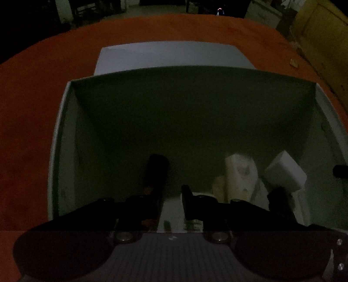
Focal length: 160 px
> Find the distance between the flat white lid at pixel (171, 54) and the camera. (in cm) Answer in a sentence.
In this image, the depth of the flat white lid at pixel (171, 54) is roughly 30.3 cm.
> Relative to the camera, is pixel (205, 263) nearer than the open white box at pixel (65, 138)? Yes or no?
yes
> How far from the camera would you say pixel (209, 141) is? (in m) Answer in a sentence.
From where the picture was taken, pixel (209, 141) is about 0.253 m away.
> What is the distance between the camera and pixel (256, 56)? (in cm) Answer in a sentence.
From where the picture was taken, pixel (256, 56) is about 41.2 cm away.
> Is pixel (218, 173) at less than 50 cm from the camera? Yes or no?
yes
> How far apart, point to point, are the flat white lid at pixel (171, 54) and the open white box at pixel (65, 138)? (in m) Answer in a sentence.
The 3D distance between the flat white lid at pixel (171, 54) and the open white box at pixel (65, 138) comes to 0.295 m.
